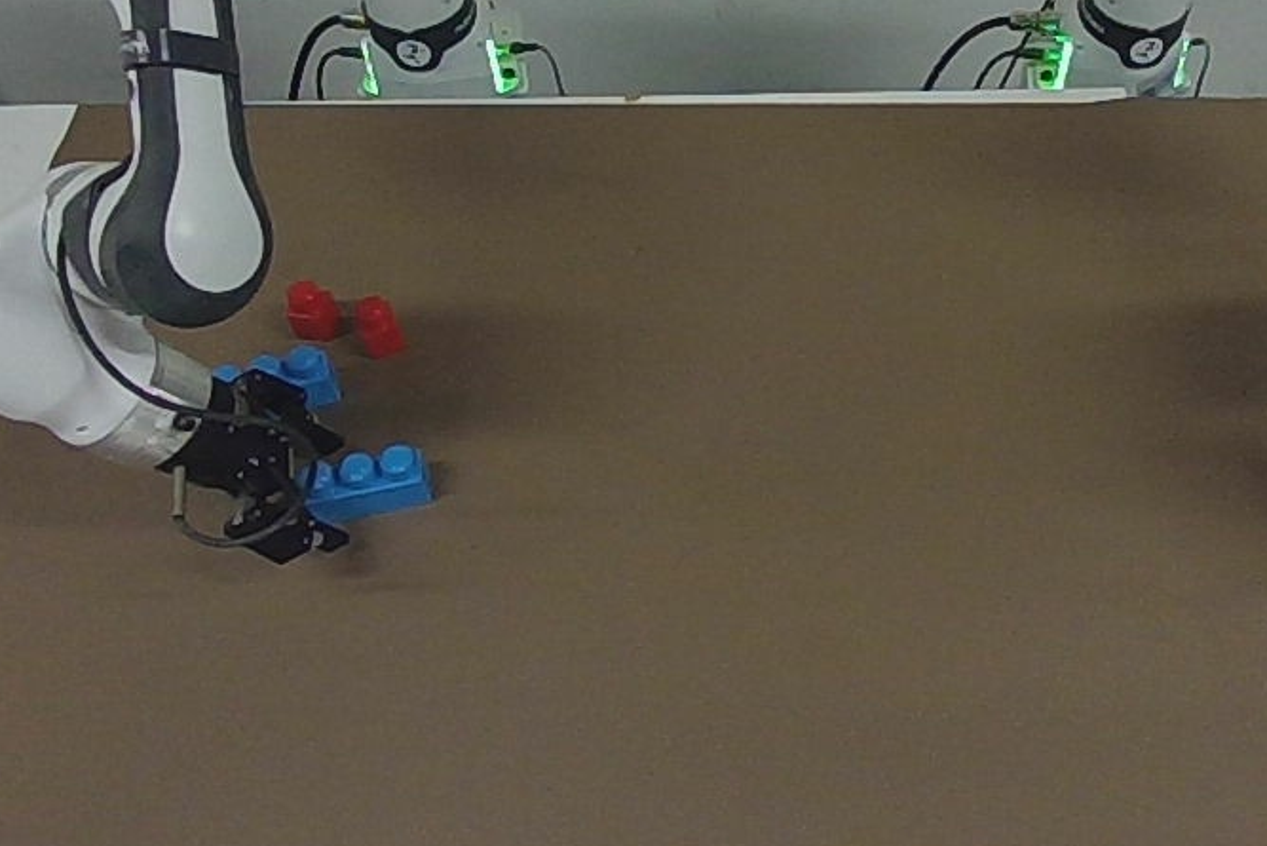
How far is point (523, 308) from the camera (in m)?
1.084
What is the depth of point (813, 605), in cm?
92.0
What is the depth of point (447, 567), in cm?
93.4
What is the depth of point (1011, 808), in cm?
83.8
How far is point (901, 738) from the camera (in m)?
0.864
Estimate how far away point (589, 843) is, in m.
0.819
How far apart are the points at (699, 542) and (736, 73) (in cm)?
125.3
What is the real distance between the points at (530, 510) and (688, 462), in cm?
13.6
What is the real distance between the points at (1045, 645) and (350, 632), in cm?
53.9
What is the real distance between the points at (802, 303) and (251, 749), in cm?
57.8
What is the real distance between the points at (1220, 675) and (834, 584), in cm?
30.3
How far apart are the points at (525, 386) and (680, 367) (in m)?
0.139
